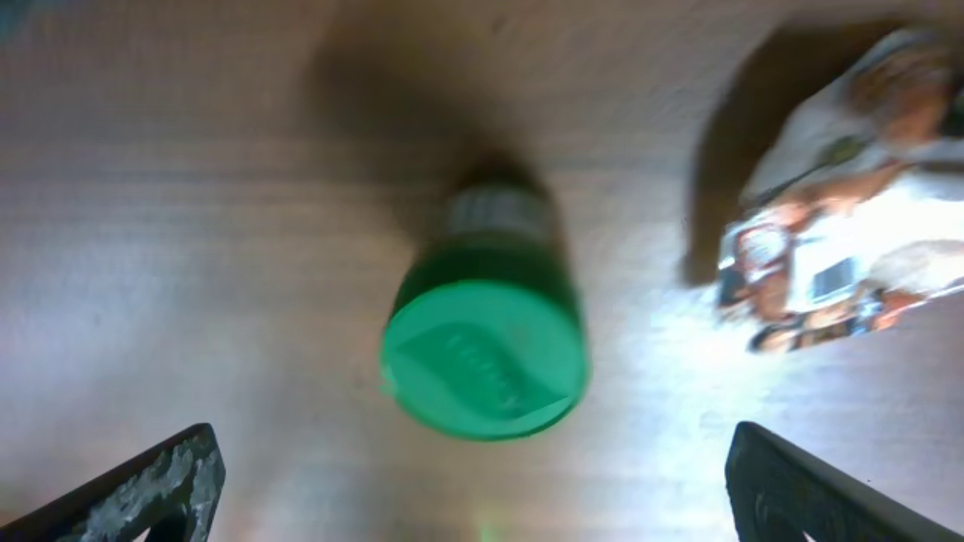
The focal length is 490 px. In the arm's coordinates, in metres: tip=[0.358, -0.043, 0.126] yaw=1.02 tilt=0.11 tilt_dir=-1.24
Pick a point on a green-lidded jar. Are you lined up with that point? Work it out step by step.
Green-lidded jar: at (484, 347)
Going straight down, the gripper lands at: (490, 304)
Error right in the image ~ -0.001 m
Error up in the image ~ -0.015 m
Image right, in the arm's axes = (cos(yaw), sin(yaw)) = (cos(1.02), sin(1.02)) = (0.523, 0.852)
Image up, in the arm's axes = (-sin(yaw), cos(yaw)) = (-0.852, 0.523)
Move = error right * image right + error up * image up = -0.001 * (0.523, 0.852) + (-0.015) * (-0.852, 0.523) = (0.012, -0.009) m
New position = tip + move = (0.358, -0.043) + (0.012, -0.009) = (0.370, -0.052) m
Distance to move = sqrt(0.012**2 + (-0.009)**2) = 0.015 m
Lined up (within 0.02 m)? 0.015 < 0.02, so yes
